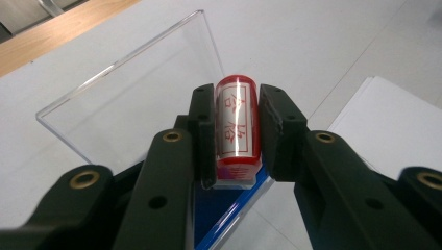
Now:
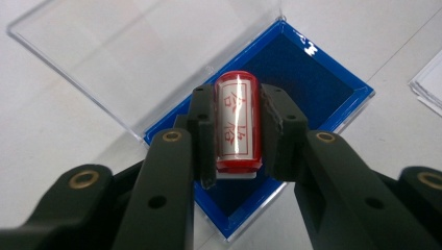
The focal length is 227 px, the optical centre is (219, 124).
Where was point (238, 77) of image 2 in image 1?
moved
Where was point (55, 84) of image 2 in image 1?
[51, 147]
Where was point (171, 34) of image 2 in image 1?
[149, 104]
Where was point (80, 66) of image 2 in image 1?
[74, 131]
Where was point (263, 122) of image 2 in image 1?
on the gripper
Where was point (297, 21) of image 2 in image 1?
hidden
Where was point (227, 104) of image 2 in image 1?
moved
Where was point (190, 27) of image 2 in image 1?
[164, 98]
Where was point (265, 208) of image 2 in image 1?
[227, 238]
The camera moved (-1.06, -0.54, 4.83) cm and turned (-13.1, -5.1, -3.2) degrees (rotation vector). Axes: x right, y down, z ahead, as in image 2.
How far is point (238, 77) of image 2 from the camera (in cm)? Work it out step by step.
Match in image 1: it moved, so can't triangulate
Depth by eye ≈ 10.8 cm
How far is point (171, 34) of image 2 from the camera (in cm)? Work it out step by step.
Match in image 1: (149, 104)
Lens distortion: small
Without the rotation = (149, 104) rotated by (13.1, 5.1, 3.2) degrees = (171, 47)
Disparity in y = 47 - 34 = 13 px
Pixels from centre = 47 - 124 = -77 px
Depth = (focal length · move down - pixels from centre · move ahead) / disparity = (227 · (-0.54) - (-77) · 4.83) / 13 = (-122.58 - (-371.91)) / 13 = 249.33 / 13 = 19.2 cm
